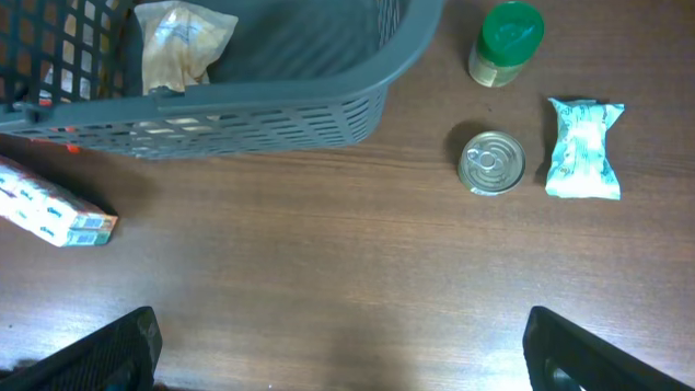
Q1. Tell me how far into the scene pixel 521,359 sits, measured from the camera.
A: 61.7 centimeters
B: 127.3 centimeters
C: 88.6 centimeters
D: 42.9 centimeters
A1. D: 42.9 centimeters

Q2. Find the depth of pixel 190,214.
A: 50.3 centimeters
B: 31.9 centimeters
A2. A: 50.3 centimeters

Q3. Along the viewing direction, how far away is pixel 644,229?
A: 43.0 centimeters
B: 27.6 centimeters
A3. A: 43.0 centimeters

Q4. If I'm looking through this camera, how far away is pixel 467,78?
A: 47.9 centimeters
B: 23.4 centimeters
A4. A: 47.9 centimeters

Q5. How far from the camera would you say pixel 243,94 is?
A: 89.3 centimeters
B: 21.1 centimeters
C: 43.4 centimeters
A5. B: 21.1 centimeters

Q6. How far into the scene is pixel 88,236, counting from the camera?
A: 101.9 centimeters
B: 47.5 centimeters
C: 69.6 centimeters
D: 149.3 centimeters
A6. B: 47.5 centimeters

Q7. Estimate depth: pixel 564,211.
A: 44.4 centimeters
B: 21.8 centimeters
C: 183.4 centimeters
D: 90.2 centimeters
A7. A: 44.4 centimeters

